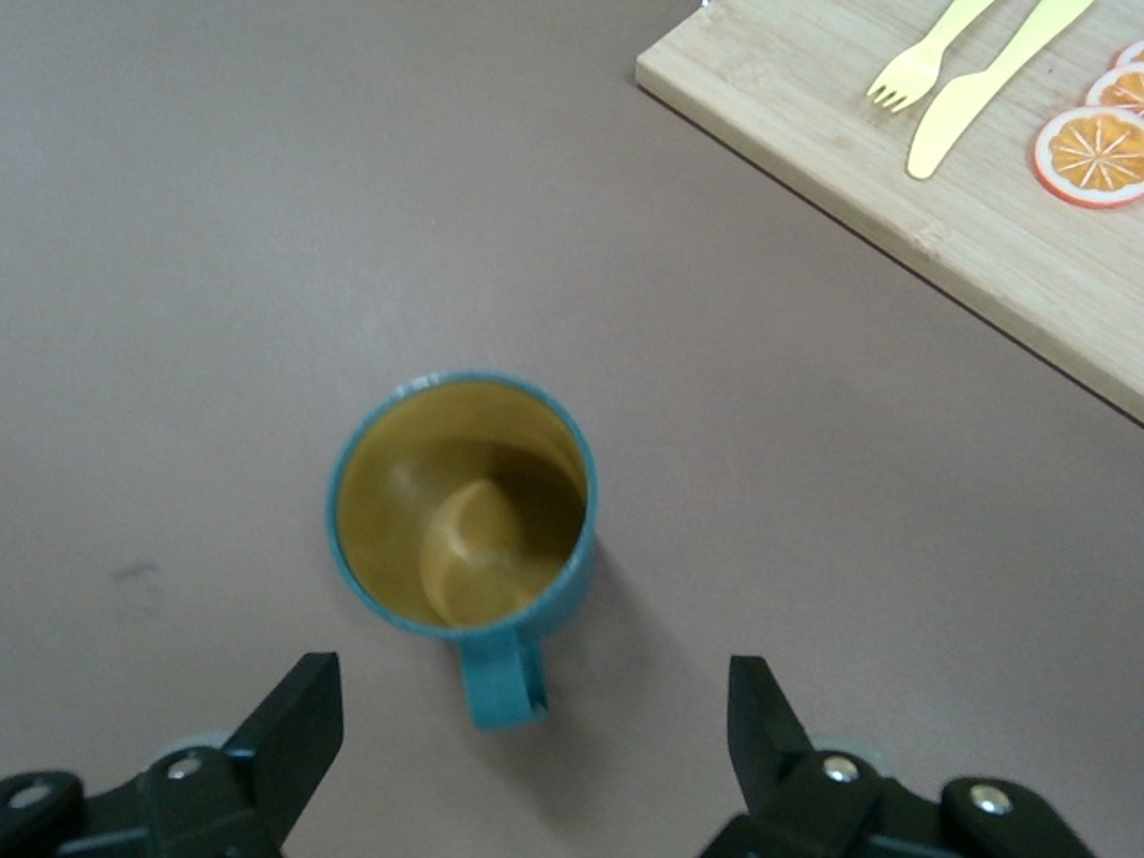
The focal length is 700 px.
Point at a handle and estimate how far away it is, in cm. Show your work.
Position in the image: (503, 665)
Endpoints: (497, 631), (510, 727)
Span in pixels = sqrt((510 - 497)^2 + (727 - 631)^2) = 97 px
Physical span ≈ 2.8 cm
Distance from the camera = focal length * physical span / span in pixels = 700 * 2.8 / 97 = 20.2 cm
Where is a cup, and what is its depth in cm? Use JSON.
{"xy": [462, 487], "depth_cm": 30.1}
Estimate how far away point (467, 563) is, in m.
0.297
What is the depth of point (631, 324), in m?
0.337
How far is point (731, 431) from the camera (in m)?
0.314
